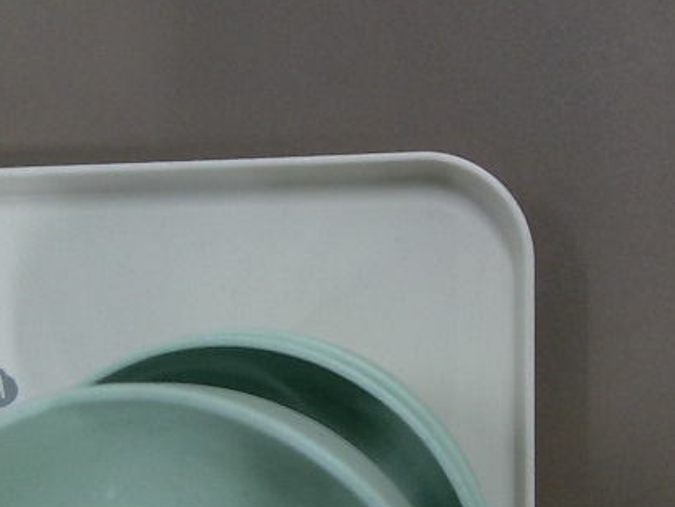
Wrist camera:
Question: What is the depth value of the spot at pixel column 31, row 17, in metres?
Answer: Along the camera's viewing axis, the spot at pixel column 31, row 17 is 0.283 metres out.

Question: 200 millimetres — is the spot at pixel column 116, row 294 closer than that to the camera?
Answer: No.

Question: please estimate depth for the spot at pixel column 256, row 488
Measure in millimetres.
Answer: Relative to the camera, the spot at pixel column 256, row 488 sits at a depth of 208 millimetres.

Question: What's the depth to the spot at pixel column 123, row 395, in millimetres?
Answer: Measured from the camera, the spot at pixel column 123, row 395 is 201 millimetres away.

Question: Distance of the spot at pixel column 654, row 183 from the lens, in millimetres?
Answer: Relative to the camera, the spot at pixel column 654, row 183 sits at a depth of 226 millimetres.

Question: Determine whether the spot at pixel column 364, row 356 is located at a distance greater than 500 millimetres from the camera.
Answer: No.

